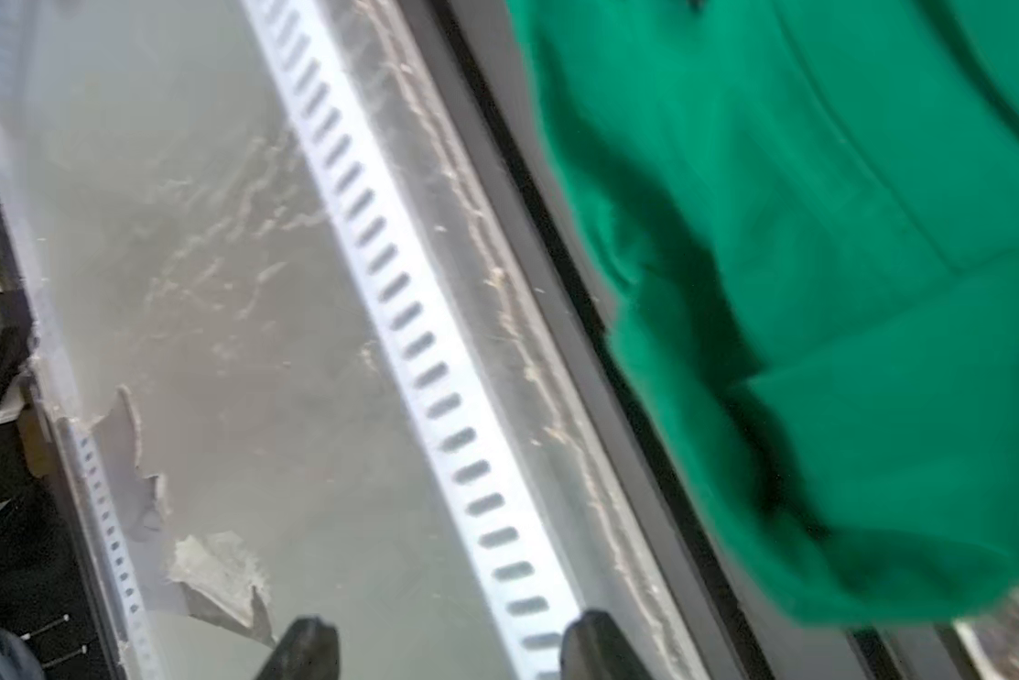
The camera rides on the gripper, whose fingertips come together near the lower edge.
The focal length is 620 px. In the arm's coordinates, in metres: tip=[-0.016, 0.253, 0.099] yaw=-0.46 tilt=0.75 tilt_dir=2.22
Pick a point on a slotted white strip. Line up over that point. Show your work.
Slotted white strip: pixel (430, 359)
Where the gripper would land: (673, 455)
Error right in the picture ≈ -0.085 m
Error up in the picture ≈ 0.010 m
Picture right, in the arm's axes = (cos(yaw), sin(yaw)) = (cos(-0.46), sin(-0.46)) = (0.896, -0.444)
Picture up, in the arm's axes = (-sin(yaw), cos(yaw)) = (0.444, 0.896)
Move = error right × picture right + error up × picture up = -0.085 × (0.896, -0.444) + 0.010 × (0.444, 0.896) = (-0.072, 0.047) m
New position = tip + move = (-0.016, 0.253) + (-0.072, 0.047) = (-0.088, 0.300) m
Distance to move = √((-0.072)² + 0.047²) = 0.086 m
Already lined up (within 0.02 m)? 0.086 ≥ 0.02, so no
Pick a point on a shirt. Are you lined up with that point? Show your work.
Shirt: pixel (904, 224)
Where the gripper would land: (673, 455)
Error right in the picture ≈ 0.046 m
Error up in the picture ≈ 0.060 m
Picture right, in the arm's axes = (cos(yaw), sin(yaw)) = (cos(-0.46), sin(-0.46)) = (0.896, -0.444)
Picture up, in the arm's axes = (-sin(yaw), cos(yaw)) = (0.444, 0.896)
Move = error right × picture right + error up × picture up = 0.046 × (0.896, -0.444) + 0.060 × (0.444, 0.896) = (0.068, 0.033) m
New position = tip + move = (-0.016, 0.253) + (0.068, 0.033) = (0.052, 0.286) m
Distance to move = √(0.068² + 0.033²) = 0.076 m
Lined up (within 0.02 m)? 0.076 ≥ 0.02, so no
